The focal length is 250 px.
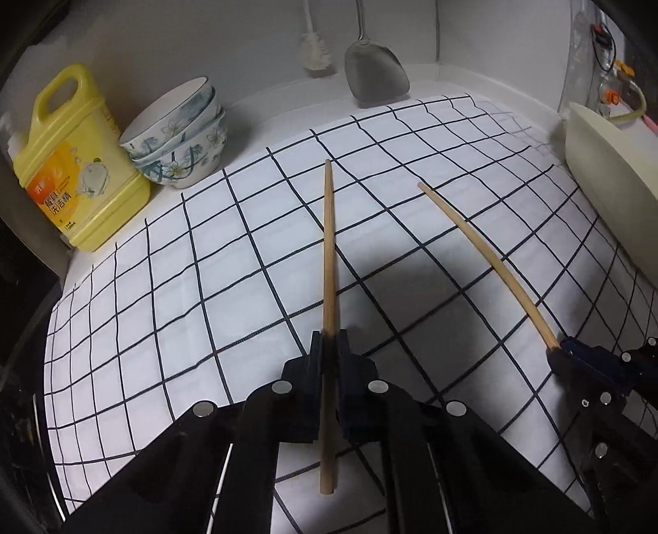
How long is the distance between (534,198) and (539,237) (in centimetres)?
5.0

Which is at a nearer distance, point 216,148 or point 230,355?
point 230,355

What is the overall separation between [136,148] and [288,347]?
0.746 ft

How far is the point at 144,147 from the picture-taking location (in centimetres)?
16.6

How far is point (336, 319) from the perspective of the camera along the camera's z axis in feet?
0.446

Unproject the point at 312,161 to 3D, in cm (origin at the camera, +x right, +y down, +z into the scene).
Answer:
(-1.4, -10.1, 20.9)

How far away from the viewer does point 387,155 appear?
20.6 cm

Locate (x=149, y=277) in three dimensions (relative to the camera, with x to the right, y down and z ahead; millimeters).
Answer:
(-150, 2, 172)

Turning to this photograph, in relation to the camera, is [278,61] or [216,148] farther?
[278,61]

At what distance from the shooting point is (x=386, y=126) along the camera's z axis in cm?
22.3

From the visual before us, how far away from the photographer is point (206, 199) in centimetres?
20.1

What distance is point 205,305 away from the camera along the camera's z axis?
0.151 m

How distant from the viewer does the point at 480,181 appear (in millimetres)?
180

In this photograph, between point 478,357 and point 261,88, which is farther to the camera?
point 261,88

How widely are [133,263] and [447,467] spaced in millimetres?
259

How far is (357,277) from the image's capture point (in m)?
0.148

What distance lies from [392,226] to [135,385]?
0.701 ft

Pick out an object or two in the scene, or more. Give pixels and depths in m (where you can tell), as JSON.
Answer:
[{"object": "metal spatula", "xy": [374, 70], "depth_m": 0.239}, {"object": "white brush", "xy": [315, 49]}, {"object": "checked cloth", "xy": [165, 288], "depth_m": 0.165}, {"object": "chopstick", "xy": [328, 247], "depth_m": 0.161}, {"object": "yellow detergent jug", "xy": [78, 164]}]
